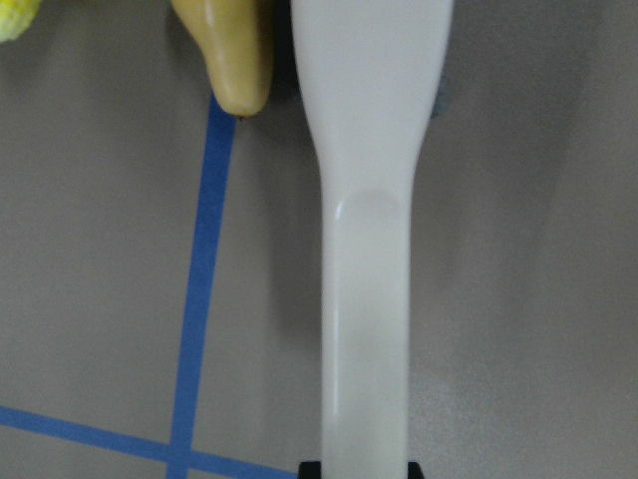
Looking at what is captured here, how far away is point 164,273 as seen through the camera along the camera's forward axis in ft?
0.60

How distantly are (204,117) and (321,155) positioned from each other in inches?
2.93

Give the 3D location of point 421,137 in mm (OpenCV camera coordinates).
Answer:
(24, -24, 109)

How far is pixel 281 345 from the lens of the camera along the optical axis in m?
0.19

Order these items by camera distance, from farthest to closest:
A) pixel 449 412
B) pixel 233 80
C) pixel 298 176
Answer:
pixel 449 412
pixel 298 176
pixel 233 80

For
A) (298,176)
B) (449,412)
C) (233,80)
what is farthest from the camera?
(449,412)

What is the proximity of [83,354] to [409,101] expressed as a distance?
0.568 feet

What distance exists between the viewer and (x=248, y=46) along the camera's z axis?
13.9 centimetres

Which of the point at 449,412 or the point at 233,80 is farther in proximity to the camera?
the point at 449,412

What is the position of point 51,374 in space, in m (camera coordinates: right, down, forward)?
(-0.118, 0.060, 0.201)

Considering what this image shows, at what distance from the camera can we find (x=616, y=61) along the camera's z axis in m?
0.15

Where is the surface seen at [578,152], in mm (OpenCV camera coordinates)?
(89, -30, 158)

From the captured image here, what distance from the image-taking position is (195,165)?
0.17 metres

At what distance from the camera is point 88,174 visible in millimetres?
176

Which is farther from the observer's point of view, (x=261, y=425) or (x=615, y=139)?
(x=261, y=425)

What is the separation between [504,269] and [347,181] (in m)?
0.09

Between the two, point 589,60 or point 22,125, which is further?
point 22,125

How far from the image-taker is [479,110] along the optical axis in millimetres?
158

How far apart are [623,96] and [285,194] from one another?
0.12 meters

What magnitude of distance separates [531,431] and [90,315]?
18.8 cm

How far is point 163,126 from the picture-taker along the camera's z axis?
0.17m

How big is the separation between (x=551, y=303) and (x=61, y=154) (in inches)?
7.63

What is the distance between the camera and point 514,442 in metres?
0.19
